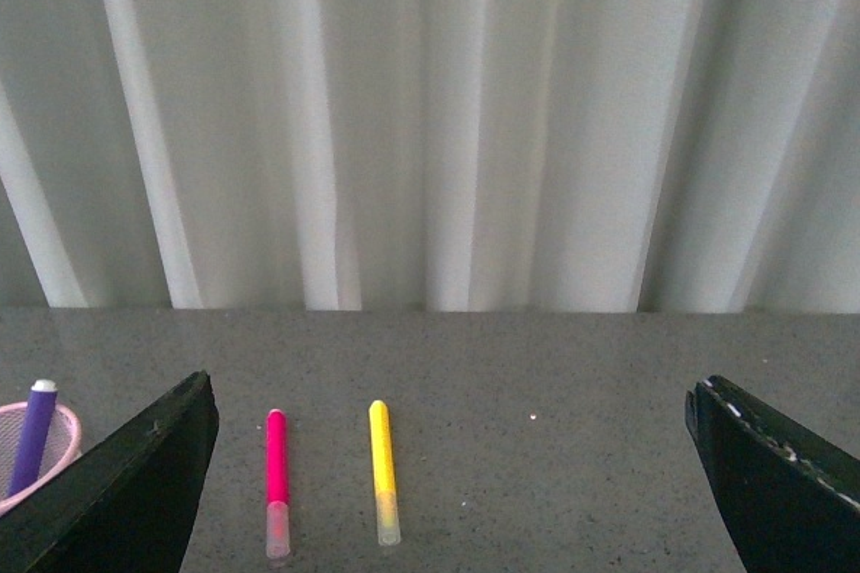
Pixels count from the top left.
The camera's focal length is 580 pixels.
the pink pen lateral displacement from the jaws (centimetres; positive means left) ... +10
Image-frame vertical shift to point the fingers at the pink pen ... down
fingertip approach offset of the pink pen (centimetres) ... 22
